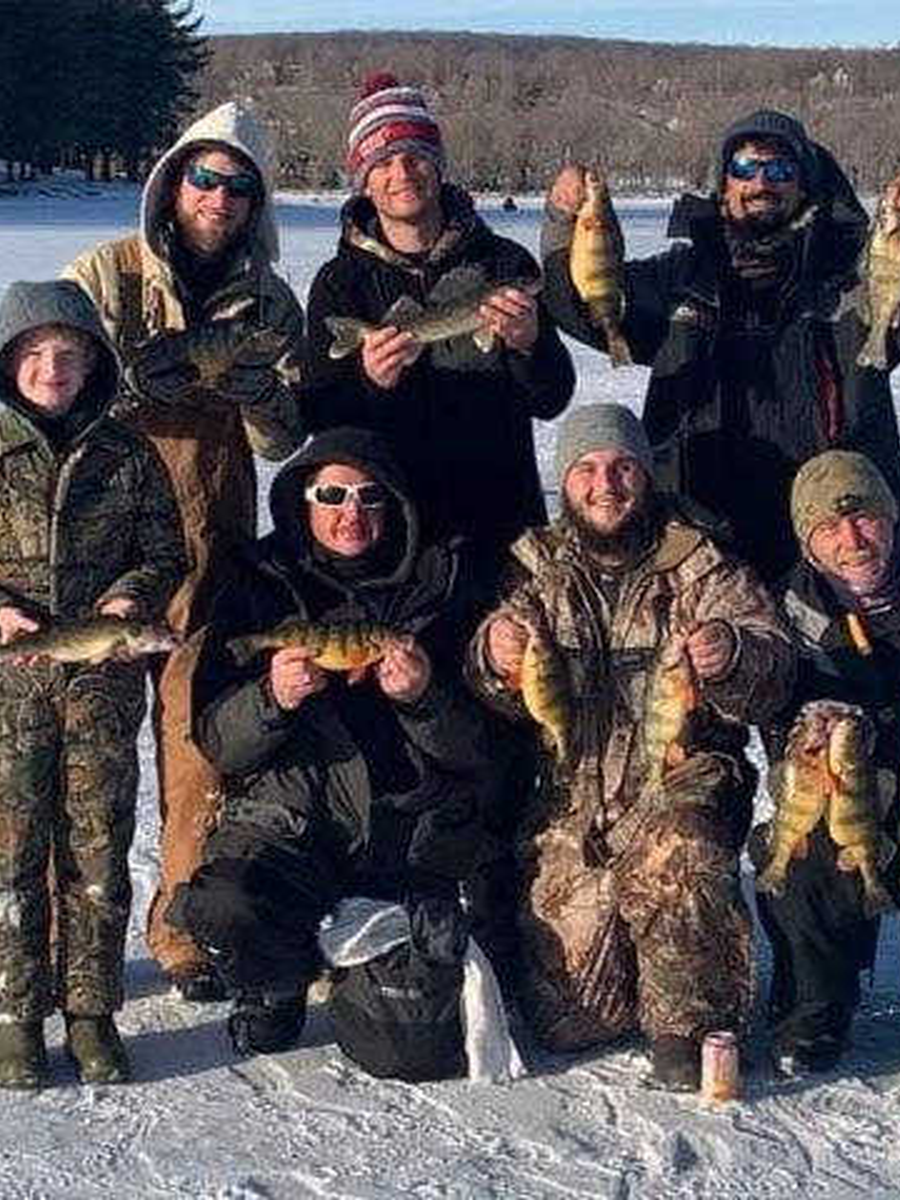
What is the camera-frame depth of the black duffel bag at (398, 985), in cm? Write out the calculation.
Edges: (394, 902), (395, 1080)
Physical size across the view ≈ 37.9 cm
Size in pixels = √((395 − 394)² + (1080 − 902)²) = 178 px
Focal length ≈ 2020 px
Distance = focal length × physical size ÷ size in pixels = 2020 × 37.9 ÷ 178 = 430.1 cm
